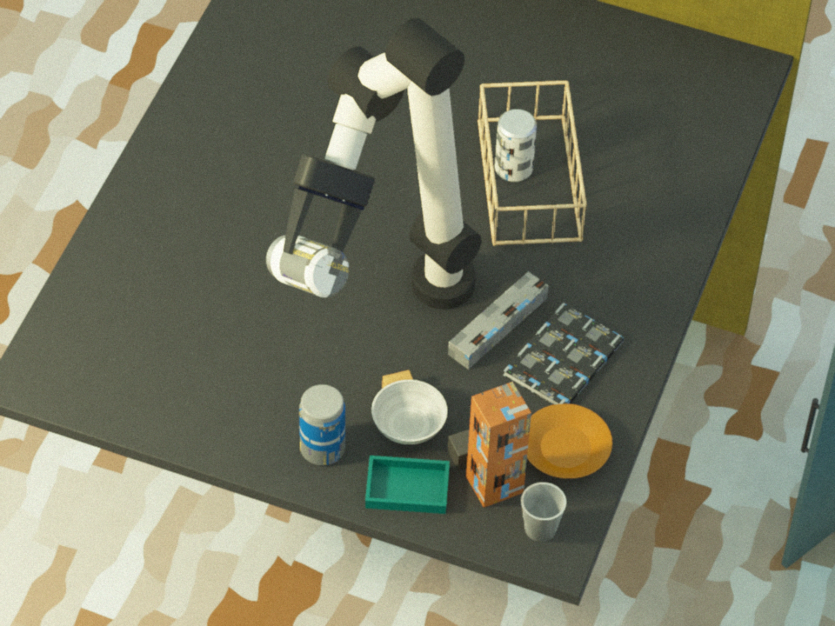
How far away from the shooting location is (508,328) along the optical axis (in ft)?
14.835

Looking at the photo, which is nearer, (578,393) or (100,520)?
(578,393)

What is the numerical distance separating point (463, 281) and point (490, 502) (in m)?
0.427

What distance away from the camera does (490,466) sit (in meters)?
4.235

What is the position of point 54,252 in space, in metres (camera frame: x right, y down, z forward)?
(-0.756, -0.126, 5.683)

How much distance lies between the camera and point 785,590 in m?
5.223

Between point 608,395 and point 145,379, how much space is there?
75.6 centimetres

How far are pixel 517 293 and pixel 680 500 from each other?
37.87 inches

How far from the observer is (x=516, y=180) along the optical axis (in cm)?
472.9

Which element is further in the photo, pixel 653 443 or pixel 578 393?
pixel 653 443

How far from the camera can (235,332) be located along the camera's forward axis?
4.522 m

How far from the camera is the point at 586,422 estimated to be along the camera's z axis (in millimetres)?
4413

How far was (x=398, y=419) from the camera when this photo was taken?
441.8cm

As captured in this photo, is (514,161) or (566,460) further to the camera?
(514,161)

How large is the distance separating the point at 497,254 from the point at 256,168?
454mm

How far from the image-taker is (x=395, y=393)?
4425 millimetres

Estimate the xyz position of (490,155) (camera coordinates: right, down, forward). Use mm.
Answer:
(125, -268, 4644)
